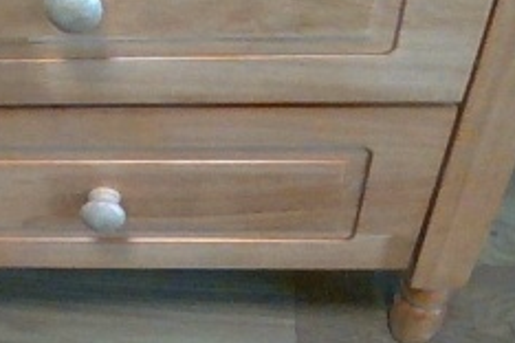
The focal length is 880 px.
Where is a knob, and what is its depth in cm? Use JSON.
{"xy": [71, 3], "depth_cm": 38.0}
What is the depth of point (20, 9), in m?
0.406
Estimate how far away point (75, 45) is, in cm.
42.0
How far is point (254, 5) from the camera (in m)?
0.396
